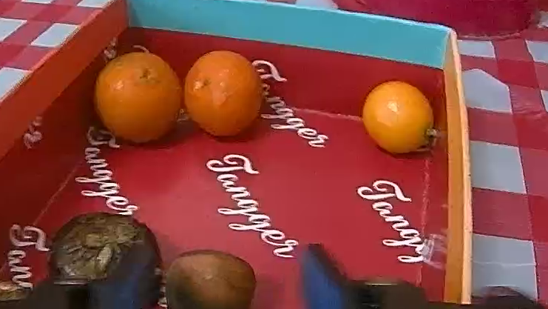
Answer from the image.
1. If the true camera distance of the brownish round fruit at x=207, y=284 were mistakenly recorded as the distance of the tangerine at x=137, y=90, would the recorded value for the tangerine at x=137, y=90 be too high or too low?
too low
2. Taking the top-left corner as the origin, which would have the minimum y pixel coordinate, the brownish round fruit at x=207, y=284 or the tangerine at x=137, y=90?
the tangerine
3. Should a person facing the camera turn left to look at the tangerine at x=137, y=90?
no
